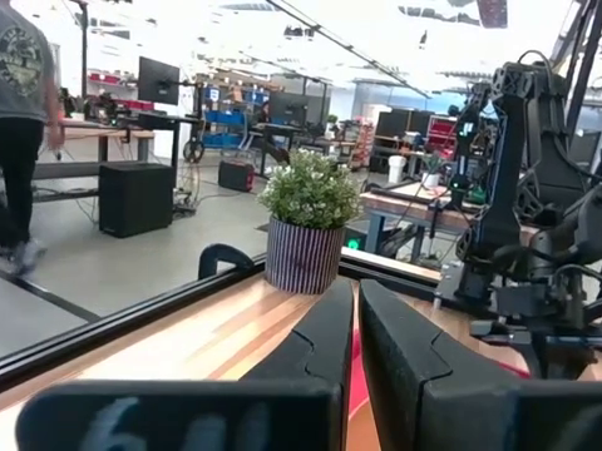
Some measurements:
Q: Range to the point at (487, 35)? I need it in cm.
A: 477.1 cm
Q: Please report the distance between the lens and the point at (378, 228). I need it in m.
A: 2.002 m
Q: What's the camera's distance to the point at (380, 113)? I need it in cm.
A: 498.7 cm
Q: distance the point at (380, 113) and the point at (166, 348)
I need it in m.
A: 4.882 m
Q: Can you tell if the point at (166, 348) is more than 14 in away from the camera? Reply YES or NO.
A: YES
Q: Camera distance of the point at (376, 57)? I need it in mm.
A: 5282 mm
